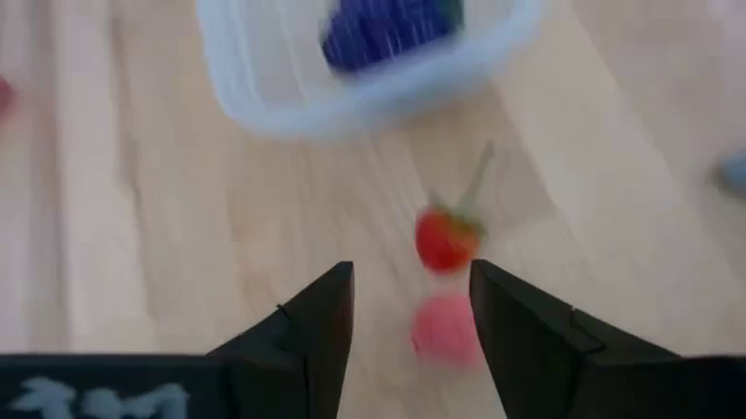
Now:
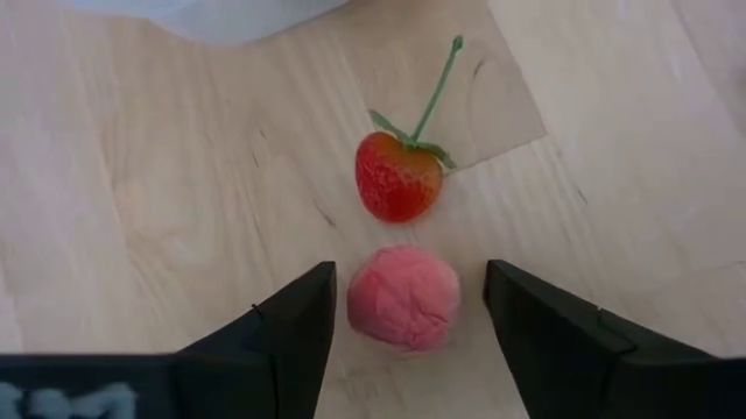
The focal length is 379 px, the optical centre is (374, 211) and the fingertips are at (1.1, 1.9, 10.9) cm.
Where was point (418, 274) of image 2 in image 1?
[457, 313]
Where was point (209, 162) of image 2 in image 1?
[306, 225]
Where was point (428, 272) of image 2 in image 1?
[464, 312]
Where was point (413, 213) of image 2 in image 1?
[457, 268]
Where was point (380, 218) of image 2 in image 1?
[432, 271]
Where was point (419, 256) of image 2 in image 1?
[461, 298]
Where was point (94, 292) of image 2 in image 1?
[214, 318]
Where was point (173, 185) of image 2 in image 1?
[278, 241]
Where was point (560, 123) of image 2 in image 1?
[568, 211]
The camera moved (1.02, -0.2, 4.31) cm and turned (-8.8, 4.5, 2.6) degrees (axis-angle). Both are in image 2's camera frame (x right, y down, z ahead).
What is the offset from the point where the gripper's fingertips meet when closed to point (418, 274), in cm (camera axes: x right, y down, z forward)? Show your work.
Match in image 1: (457, 313)
Lens distortion: small
Corrected for the turn = (457, 313) rotated by (8.8, -4.5, -2.6) degrees = (427, 249)
Disparity in y = 249 - 274 = -25 px
Pixels from centre = 249 - 211 = 38 px
Depth = (focal length · move down - pixels from centre · move ahead) / disparity = (379 · (-0.2) - 38 · 4.31) / (-25) = (-75.8 - 163.78) / (-25) = -239.58 / (-25) = 9.6 cm
Right of the camera = (x - centre x) · depth / focal length = (418 - 374) · 9.6 / 379 = 1.1 cm
Down from the camera = (y - centre y) · depth / focal length = (274 - 211) · 9.6 / 379 = 1.6 cm
Offset = (right, down, depth) - fingertips = (1.1, 1.6, 9.6) - (1.1, 1.9, 10.9) = (0.0, -0.3, -1.3) cm
If I closed now, would that point be between the fingertips? yes
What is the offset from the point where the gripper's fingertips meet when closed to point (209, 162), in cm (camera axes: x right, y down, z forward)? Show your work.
Match in image 1: (306, 225)
Lens distortion: small
Corrected for the turn = (306, 225) rotated by (8.8, -4.5, -2.6) degrees = (274, 170)
Disparity in x = 274 - 209 = 65 px
Pixels from centre = 274 - 374 = -100 px
Depth = (focal length · move right - pixels from centre · move ahead) / disparity = (379 · 1.02 - (-100) · 4.31) / 65 = (386.58 - (-431)) / 65 = 817.58 / 65 = 12.6 cm
Right of the camera = (x - centre x) · depth / focal length = (209 - 374) · 12.6 / 379 = -5.5 cm
Down from the camera = (y - centre y) · depth / focal length = (162 - 211) · 12.6 / 379 = -1.6 cm
Offset = (right, down, depth) - fingertips = (-5.5, -1.6, 12.6) - (1.1, 1.9, 10.9) = (-6.6, -3.5, 1.7) cm
If I closed now, would that point be between the fingertips? no
